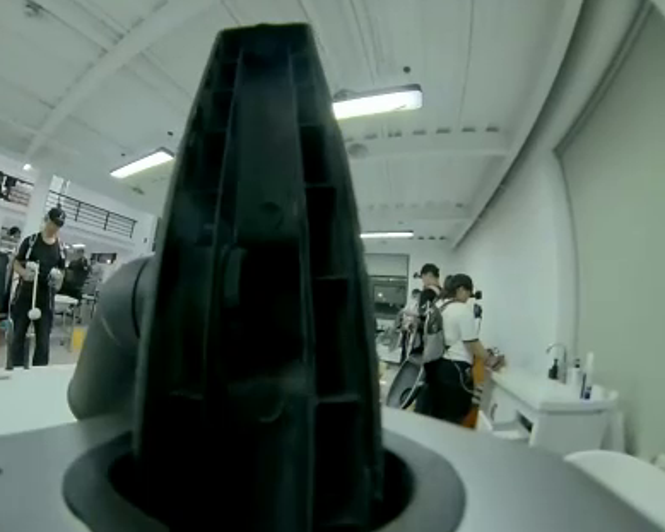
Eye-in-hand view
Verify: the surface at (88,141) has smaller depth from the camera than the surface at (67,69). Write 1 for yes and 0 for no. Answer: 0
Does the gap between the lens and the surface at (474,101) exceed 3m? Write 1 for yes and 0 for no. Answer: 0
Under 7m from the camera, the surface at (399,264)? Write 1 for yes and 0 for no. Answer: 1
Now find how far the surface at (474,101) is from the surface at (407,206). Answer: Around 2.47m, point to point.
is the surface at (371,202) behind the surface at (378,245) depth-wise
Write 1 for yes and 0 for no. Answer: 0
